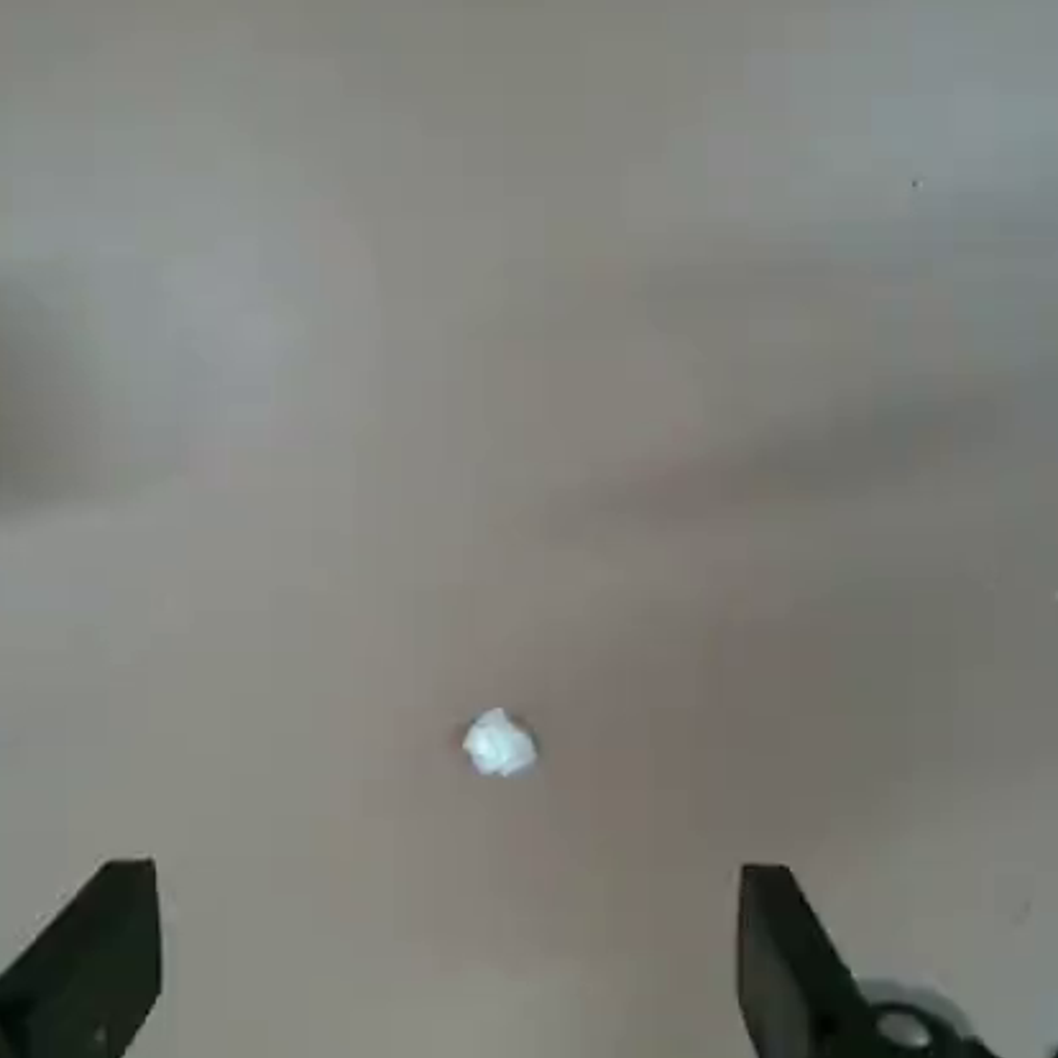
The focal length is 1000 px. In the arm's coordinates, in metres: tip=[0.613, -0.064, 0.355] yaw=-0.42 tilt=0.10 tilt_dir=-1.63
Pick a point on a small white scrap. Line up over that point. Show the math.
Small white scrap: at (499, 747)
Where the gripper would land: (479, 508)
Offset right in the picture ≈ 0.009 m
Offset up in the picture ≈ -0.128 m
Picture right, in the arm's axes = (cos(yaw), sin(yaw)) = (cos(-0.42), sin(-0.42)) = (0.913, -0.408)
Picture up, in the arm's axes = (-sin(yaw), cos(yaw)) = (0.408, 0.913)
Move = offset right · picture right + offset up · picture up = 0.009 · (0.913, -0.408) + (-0.128) · (0.408, 0.913) = (-0.044, -0.121) m
Target = tip + move = (0.613, -0.064) + (-0.044, -0.121) = (0.569, -0.185) m
Distance to move = √((-0.044)² + (-0.121)²) = 0.129 m
Lined up before the move (within 0.02 m)? 0.129 ≥ 0.02, so no
